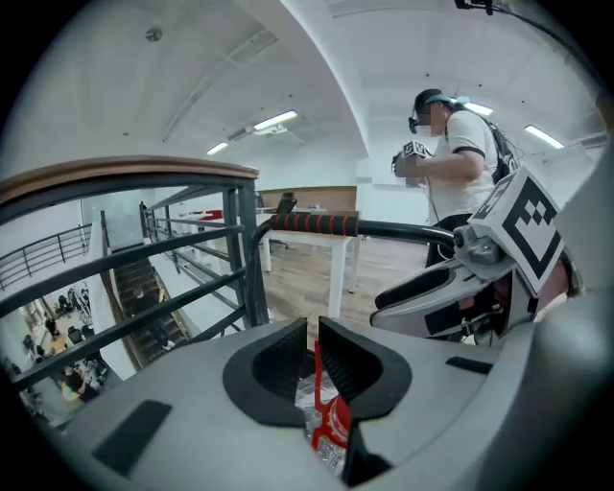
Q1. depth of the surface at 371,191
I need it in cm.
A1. 373.4 cm.

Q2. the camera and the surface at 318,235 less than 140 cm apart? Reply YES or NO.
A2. YES.

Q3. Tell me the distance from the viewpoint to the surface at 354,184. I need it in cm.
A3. 392.3 cm.

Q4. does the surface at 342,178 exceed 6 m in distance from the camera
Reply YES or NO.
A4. NO.

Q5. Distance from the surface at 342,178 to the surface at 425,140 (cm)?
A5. 247.9 cm.

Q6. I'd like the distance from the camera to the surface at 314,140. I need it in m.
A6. 4.001 m.

